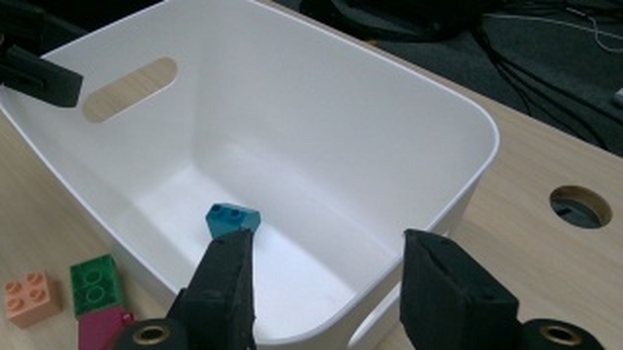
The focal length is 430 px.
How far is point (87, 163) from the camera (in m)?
0.33
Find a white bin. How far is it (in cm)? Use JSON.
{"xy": [296, 130], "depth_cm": 35.6}
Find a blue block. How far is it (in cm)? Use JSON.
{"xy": [230, 218], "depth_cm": 33.1}
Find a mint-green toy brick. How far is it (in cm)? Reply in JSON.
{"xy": [95, 276], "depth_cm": 32.4}
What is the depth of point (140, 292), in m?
0.34
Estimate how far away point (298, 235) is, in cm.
35.5
